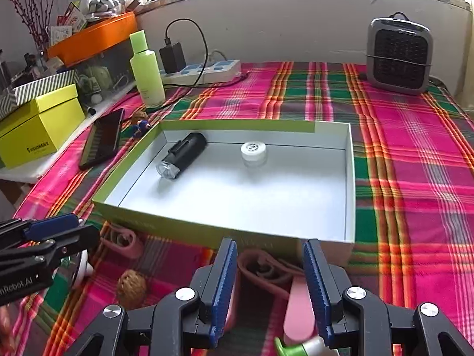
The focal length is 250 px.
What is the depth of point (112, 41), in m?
0.458
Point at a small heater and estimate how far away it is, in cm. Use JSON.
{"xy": [400, 46], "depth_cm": 31.8}
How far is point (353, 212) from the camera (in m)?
0.165
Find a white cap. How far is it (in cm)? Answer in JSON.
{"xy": [254, 151], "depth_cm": 25.2}
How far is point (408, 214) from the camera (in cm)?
19.8
